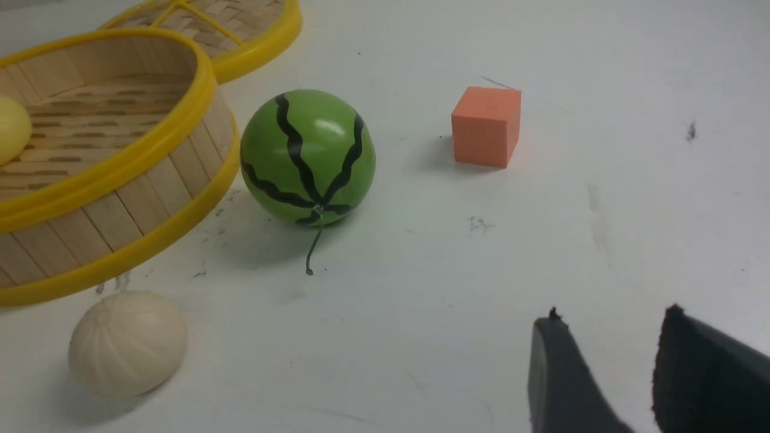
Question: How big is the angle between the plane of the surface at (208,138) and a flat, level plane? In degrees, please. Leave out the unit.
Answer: 85

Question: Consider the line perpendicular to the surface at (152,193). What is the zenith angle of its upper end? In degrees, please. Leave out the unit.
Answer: 85

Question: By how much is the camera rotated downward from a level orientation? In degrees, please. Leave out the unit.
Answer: 43

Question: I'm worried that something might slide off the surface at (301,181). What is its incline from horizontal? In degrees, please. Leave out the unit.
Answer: 77

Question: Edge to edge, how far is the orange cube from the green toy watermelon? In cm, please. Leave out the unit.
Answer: 5.5

